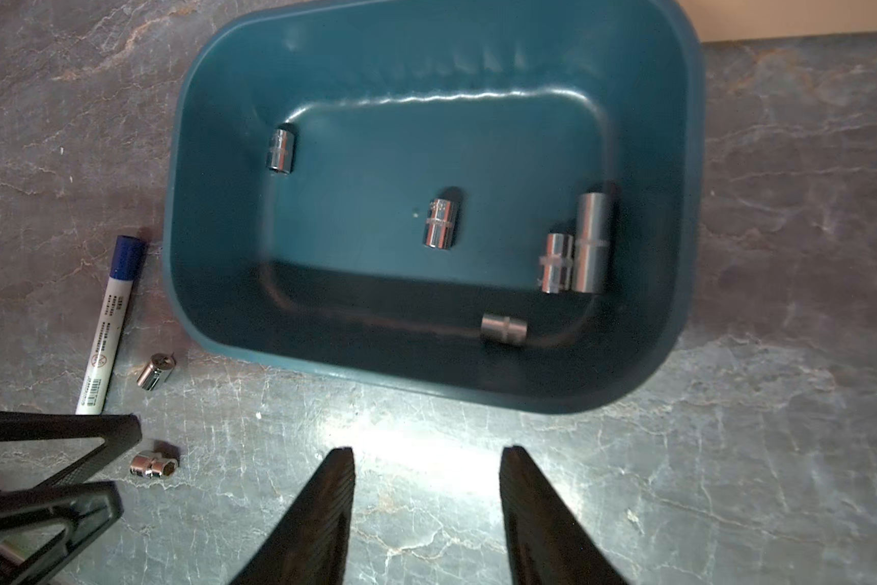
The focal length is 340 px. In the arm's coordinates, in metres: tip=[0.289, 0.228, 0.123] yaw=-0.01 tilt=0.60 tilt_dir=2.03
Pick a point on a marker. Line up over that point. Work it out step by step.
Marker: pixel (130, 248)
Where the gripper would land: (480, 378)
Gap right in the picture ~ -0.272 m
Gap up in the picture ~ 0.079 m
Picture right, in the arm's axes = (cos(yaw), sin(yaw)) = (cos(-0.01), sin(-0.01)) = (1.000, -0.010)
Picture up, in the arm's axes = (-sin(yaw), cos(yaw)) = (0.010, 1.000)
Move = gap right * picture right + gap up * picture up = -0.272 * (1.000, -0.010) + 0.079 * (0.010, 1.000) = (-0.271, 0.082) m
Goal = tip + move = (0.289, 0.228) + (-0.271, 0.082) = (0.018, 0.310) m
Length of the move = sqrt((-0.271)**2 + 0.082**2) = 0.283 m
Lined up before moving (within 0.02 m)? 0.283 >= 0.02, so no
